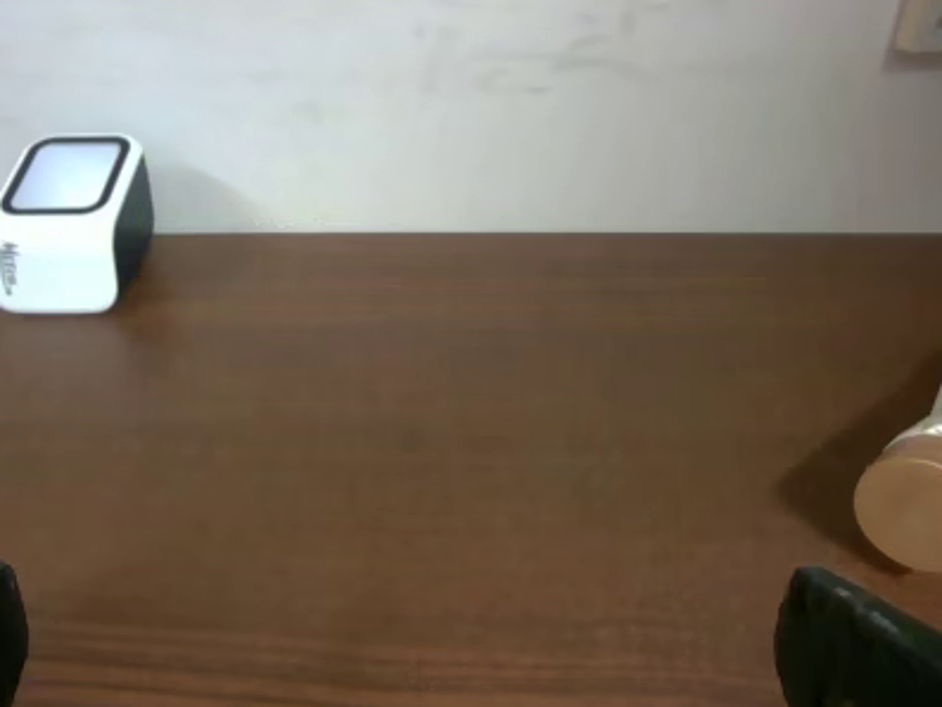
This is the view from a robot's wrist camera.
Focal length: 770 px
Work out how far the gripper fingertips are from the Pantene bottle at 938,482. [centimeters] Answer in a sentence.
The gap between the jaw tips and the Pantene bottle at 938,482 is about 28.3 cm.
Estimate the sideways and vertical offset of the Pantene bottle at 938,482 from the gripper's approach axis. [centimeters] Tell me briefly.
You'd move 20.3 cm to the right and 10.4 cm down.
